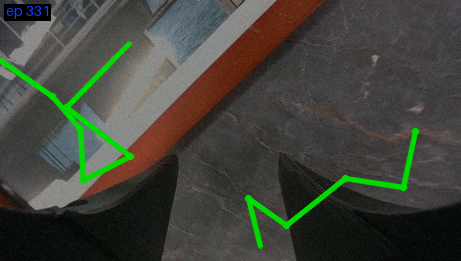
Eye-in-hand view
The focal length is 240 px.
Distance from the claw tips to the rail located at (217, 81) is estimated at 51 millimetres.
